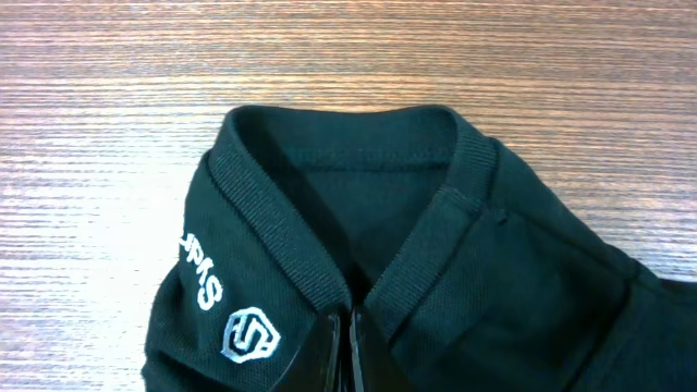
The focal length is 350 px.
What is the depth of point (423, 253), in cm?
11.1
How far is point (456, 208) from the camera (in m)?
0.114
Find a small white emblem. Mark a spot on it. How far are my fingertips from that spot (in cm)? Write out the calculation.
Where the fingertips would meet: at (345, 322), depth ≈ 9.5 cm
Small white emblem: at (247, 321), depth ≈ 10.6 cm
Ahead = object depth - fingertip depth = 10.6 - 9.5 = 1.1 cm
Right of the fingertips ≈ -3.0 cm
Down from the fingertips ≈ 0.4 cm
Total distance = √(ahead² + right² + down²) = √(1.1² + (-3.0)² + 0.4²) = 3.2 cm
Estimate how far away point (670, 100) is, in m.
0.132
